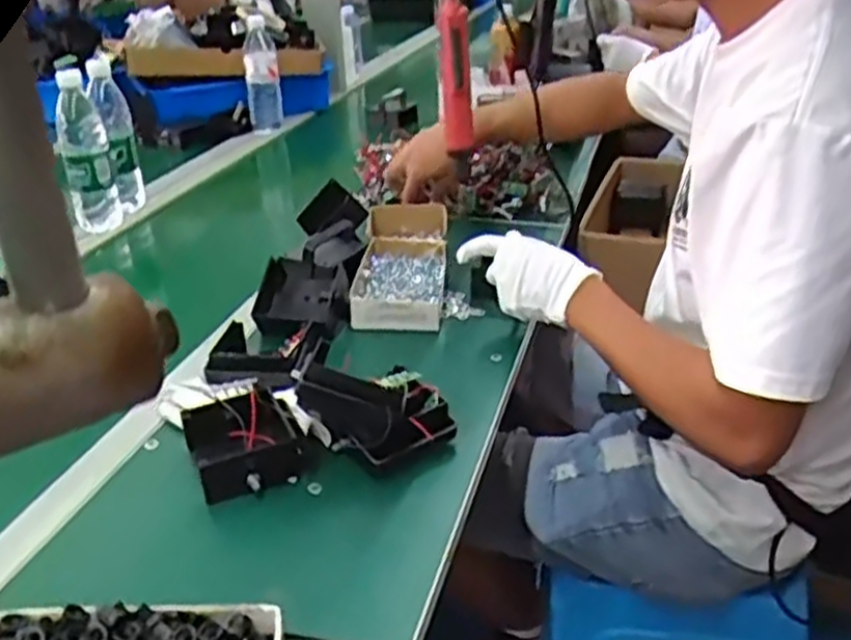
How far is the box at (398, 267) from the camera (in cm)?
104.3
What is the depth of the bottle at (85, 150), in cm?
122.2
